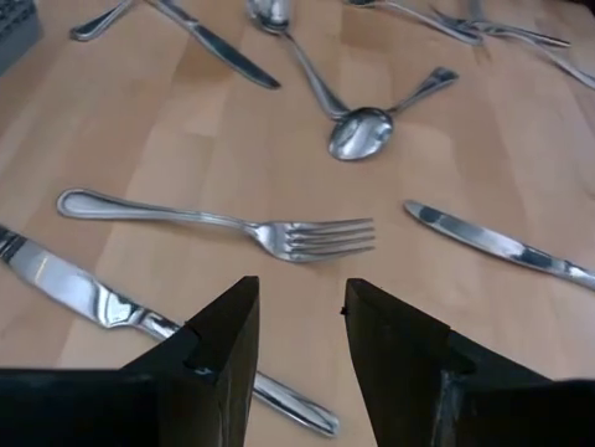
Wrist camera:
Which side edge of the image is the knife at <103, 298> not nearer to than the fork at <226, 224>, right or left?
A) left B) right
B
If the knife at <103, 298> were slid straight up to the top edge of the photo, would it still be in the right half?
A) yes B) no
B
